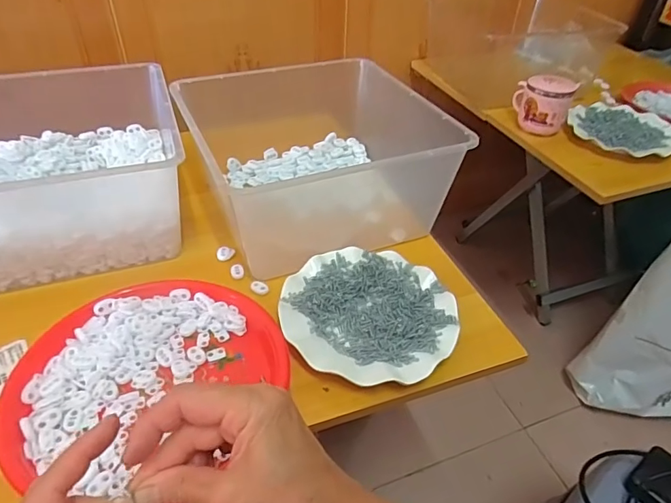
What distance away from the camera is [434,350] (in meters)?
0.48

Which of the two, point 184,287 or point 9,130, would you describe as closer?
point 184,287

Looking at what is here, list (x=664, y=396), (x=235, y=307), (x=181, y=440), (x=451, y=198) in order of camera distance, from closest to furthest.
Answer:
(x=181, y=440) → (x=235, y=307) → (x=664, y=396) → (x=451, y=198)

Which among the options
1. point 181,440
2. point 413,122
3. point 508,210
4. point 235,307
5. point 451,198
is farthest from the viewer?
point 451,198

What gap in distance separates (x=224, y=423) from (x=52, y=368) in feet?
0.91

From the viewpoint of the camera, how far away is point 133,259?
1.842ft

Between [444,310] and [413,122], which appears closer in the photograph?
[444,310]

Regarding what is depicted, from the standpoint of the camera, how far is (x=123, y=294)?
51.0 centimetres

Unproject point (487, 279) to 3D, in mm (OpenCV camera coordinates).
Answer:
(414, 77, 1328)

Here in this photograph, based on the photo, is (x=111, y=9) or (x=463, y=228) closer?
(x=111, y=9)

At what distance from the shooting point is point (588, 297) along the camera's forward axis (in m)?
1.23

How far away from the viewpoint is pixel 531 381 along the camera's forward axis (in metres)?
1.06

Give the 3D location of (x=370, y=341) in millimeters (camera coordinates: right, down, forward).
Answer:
(35, 91, 493)

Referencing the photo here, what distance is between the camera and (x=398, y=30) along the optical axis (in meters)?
1.04

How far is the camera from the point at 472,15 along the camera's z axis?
104.7 cm

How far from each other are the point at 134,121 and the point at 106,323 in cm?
34.2

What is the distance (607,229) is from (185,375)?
109.9 centimetres

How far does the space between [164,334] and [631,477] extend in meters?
0.57

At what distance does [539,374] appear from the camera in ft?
3.54

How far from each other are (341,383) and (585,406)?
2.471 ft

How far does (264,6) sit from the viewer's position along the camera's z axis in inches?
35.95

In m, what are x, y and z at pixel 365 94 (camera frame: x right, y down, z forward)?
(0.045, -0.234, 0.728)

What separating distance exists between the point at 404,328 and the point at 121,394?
0.910 ft
